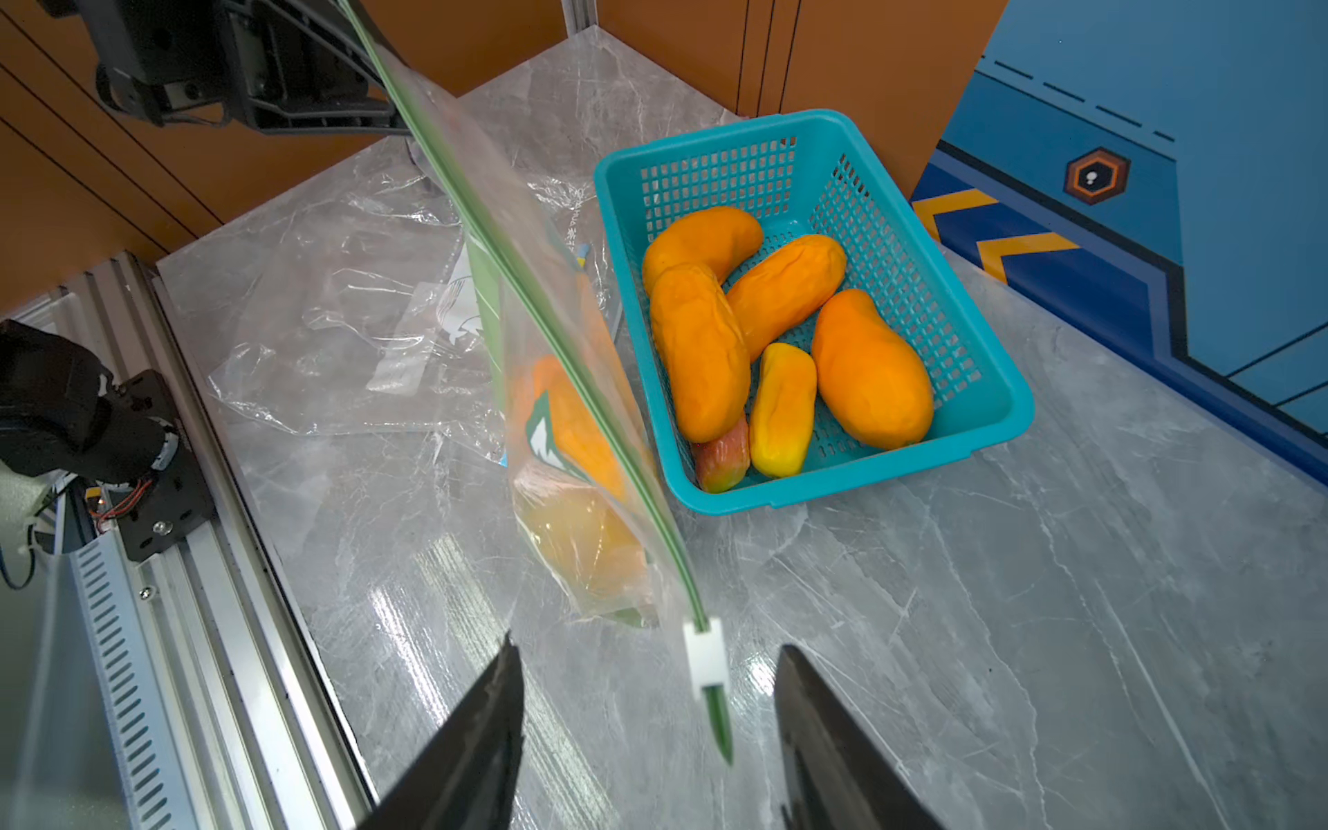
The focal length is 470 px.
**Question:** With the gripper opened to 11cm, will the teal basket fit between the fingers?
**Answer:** no

